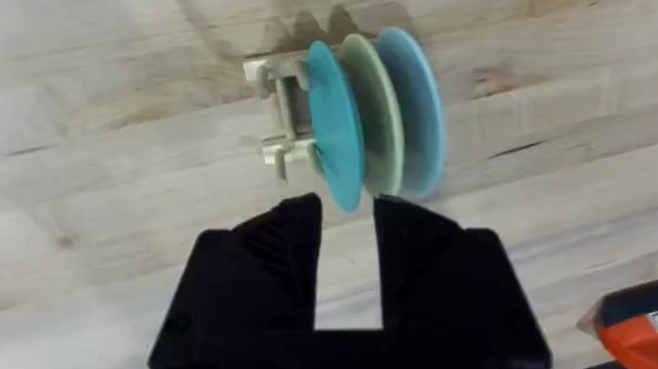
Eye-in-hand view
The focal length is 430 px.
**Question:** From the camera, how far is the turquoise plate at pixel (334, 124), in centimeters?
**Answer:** 27.0 centimeters

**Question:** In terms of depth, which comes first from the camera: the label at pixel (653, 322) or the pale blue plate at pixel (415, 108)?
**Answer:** the pale blue plate

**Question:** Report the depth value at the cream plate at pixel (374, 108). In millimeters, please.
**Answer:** 247 millimeters

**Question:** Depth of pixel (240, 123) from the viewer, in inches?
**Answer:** 13.5 inches

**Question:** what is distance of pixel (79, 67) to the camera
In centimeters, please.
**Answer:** 30.9 centimeters

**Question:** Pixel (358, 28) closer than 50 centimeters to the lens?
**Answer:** yes

